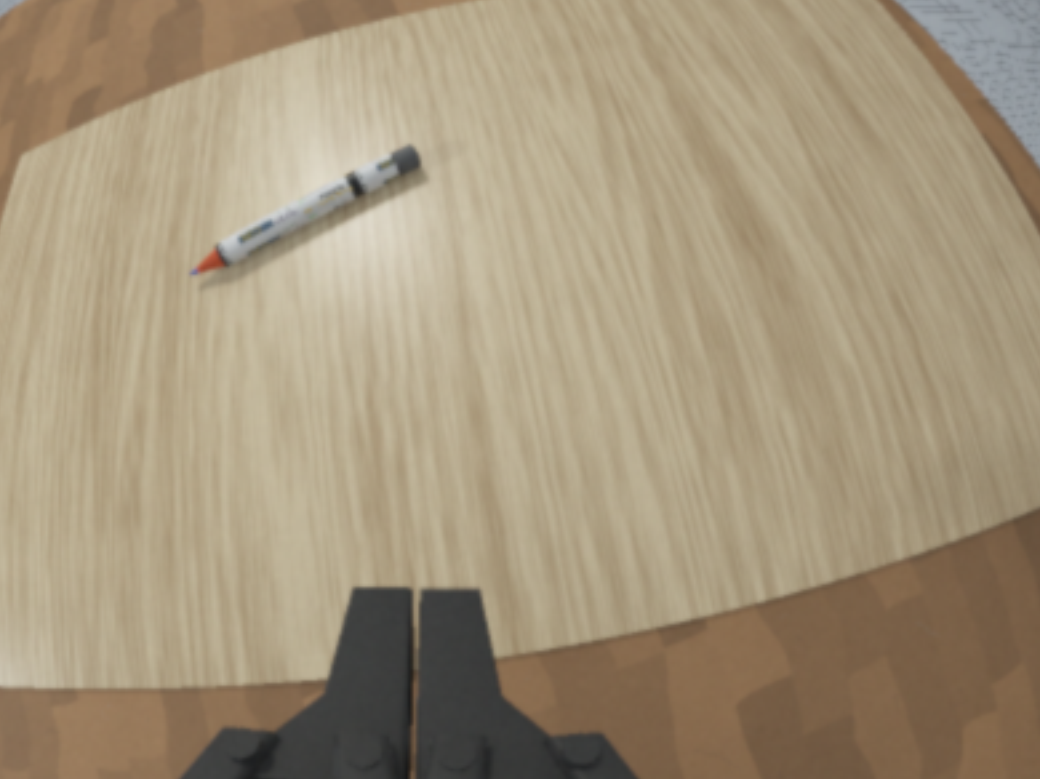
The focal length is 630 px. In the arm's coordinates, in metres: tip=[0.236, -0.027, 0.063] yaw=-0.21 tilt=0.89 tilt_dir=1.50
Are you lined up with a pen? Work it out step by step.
Pen: pixel (310, 209)
Spot straight below the gripper: (463, 624)
Gap right in the picture ≈ -0.049 m
Gap up in the picture ≈ 0.128 m
Picture right, in the arm's axes = (cos(yaw), sin(yaw)) = (cos(-0.21), sin(-0.21)) = (0.978, -0.208)
Picture up, in the arm's axes = (-sin(yaw), cos(yaw)) = (0.208, 0.978)
Move = gap right × picture right + gap up × picture up = -0.049 × (0.978, -0.208) + 0.128 × (0.208, 0.978) = (-0.021, 0.135) m
New position = tip + move = (0.236, -0.027) + (-0.021, 0.135) = (0.215, 0.108) m
Distance to move = √((-0.021)² + 0.135²) = 0.137 m
Lined up (within 0.02 m)? 0.137 ≥ 0.02, so no
